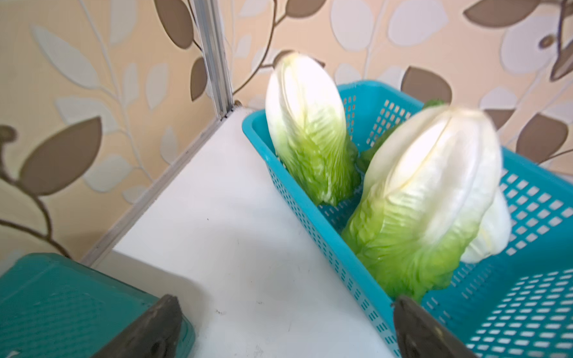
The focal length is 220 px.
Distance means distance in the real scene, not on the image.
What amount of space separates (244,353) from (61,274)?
0.191 m

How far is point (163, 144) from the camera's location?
0.378 m

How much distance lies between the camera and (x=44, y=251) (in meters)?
0.249

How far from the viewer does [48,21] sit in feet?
0.689

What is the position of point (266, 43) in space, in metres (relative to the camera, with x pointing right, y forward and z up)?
(-0.040, 0.443, 0.256)

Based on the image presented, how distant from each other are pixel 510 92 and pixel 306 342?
485 mm

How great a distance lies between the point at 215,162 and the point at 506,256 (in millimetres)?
437

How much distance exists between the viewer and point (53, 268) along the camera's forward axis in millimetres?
208

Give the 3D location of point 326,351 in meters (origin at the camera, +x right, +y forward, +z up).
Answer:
(0.040, 0.212, -0.161)

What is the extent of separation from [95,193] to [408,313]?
364 millimetres

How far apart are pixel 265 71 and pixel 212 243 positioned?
0.360 m

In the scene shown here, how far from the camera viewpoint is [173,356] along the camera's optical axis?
0.092m

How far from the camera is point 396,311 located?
0.092 meters

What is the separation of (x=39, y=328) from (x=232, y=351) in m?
0.163

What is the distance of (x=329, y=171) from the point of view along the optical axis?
0.872 feet

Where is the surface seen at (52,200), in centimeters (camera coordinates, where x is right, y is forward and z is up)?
(-26.7, 24.5, -2.3)

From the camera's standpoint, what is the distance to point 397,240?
0.653ft

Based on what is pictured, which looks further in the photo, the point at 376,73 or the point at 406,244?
the point at 376,73

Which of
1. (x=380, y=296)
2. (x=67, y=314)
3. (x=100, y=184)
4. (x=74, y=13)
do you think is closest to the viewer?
(x=380, y=296)

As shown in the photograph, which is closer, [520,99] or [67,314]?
[67,314]

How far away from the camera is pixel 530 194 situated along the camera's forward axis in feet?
0.789

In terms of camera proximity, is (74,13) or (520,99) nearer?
(74,13)

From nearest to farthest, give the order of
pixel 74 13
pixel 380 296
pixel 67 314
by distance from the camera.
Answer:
1. pixel 380 296
2. pixel 67 314
3. pixel 74 13
